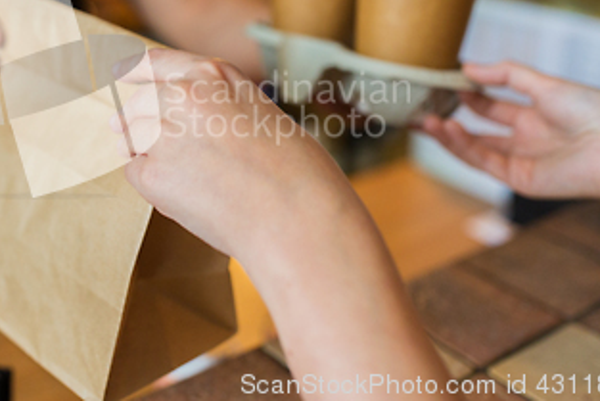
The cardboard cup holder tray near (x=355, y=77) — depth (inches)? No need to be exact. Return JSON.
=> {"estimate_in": 30}
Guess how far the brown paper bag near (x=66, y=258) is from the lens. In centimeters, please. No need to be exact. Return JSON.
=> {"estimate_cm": 61}
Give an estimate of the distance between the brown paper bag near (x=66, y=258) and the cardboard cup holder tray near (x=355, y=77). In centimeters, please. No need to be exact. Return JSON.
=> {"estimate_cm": 28}
